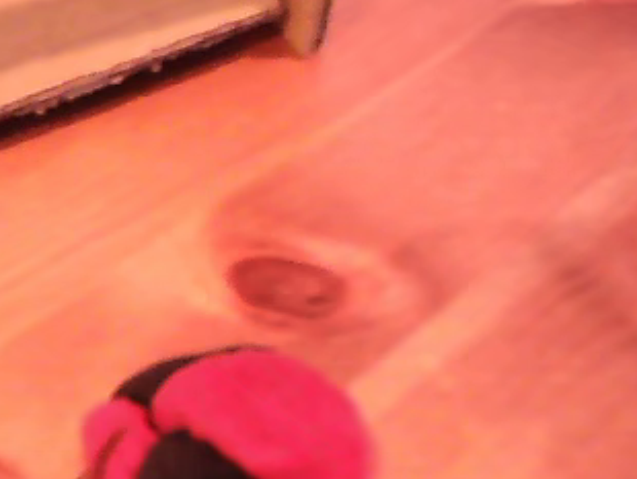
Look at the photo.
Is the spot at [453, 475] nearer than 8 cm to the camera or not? No.
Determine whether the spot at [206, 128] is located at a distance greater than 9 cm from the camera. Yes.
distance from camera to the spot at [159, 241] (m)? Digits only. 0.172
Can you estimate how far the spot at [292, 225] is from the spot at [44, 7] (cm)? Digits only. 6.4
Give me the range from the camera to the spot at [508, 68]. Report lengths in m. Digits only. 0.217
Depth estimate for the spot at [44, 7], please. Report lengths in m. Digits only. 0.181
